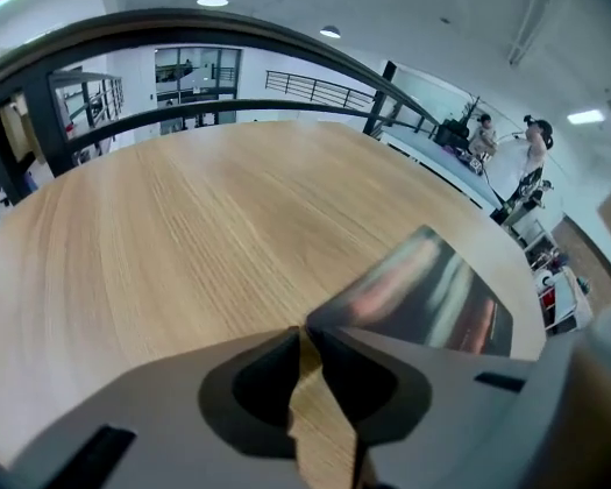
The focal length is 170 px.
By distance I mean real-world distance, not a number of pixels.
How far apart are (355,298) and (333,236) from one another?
0.07 metres

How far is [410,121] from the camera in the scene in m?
3.62

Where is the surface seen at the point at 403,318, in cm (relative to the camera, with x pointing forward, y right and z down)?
(12.8, 8.0, 6.1)

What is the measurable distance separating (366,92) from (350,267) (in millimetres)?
5937

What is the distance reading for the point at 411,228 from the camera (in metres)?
0.22

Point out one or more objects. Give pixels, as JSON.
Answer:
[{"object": "dark railing", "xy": [225, 27]}]

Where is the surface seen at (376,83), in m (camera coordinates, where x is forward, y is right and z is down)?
(0.676, 0.372, -0.839)

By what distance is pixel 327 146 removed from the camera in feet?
1.15

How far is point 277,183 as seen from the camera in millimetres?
212

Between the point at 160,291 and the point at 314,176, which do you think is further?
the point at 314,176

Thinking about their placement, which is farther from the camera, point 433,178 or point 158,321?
point 433,178

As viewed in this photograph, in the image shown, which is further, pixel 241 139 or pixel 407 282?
pixel 241 139

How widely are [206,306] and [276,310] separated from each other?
0.154 feet

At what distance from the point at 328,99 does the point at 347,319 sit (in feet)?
20.58

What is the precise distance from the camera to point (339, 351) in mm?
83

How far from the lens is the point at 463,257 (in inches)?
8.09

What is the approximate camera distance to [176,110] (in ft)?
1.01

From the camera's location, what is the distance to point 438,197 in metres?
0.33
